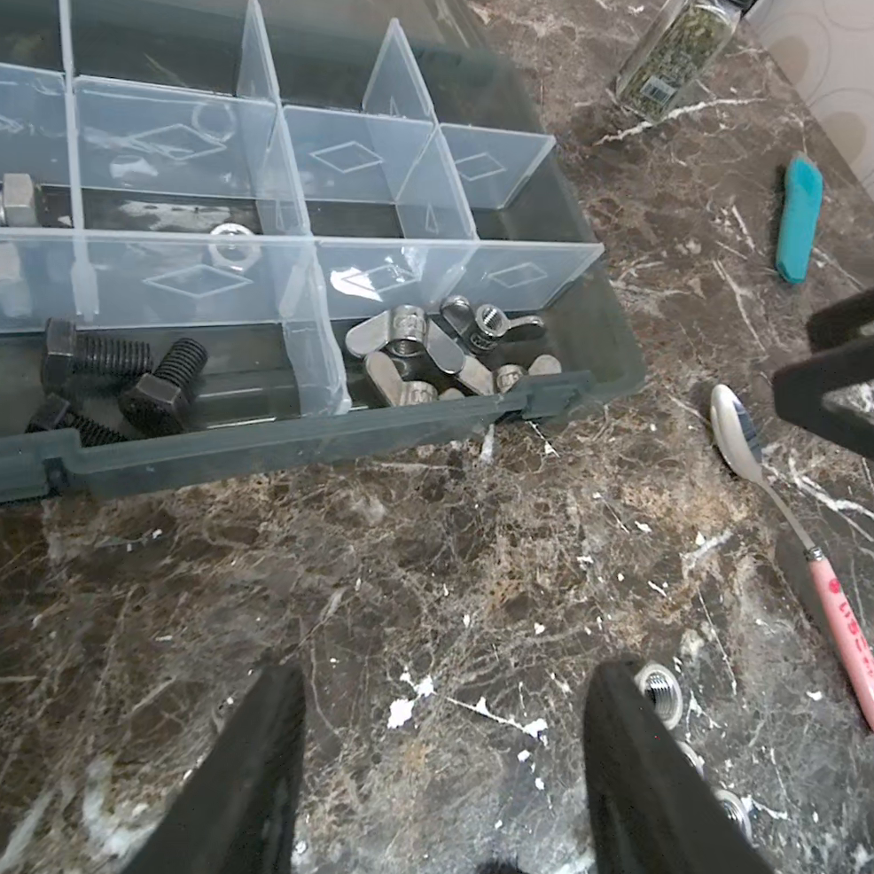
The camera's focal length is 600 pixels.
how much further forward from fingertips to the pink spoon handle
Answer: around 149 mm
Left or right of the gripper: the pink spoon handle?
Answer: right
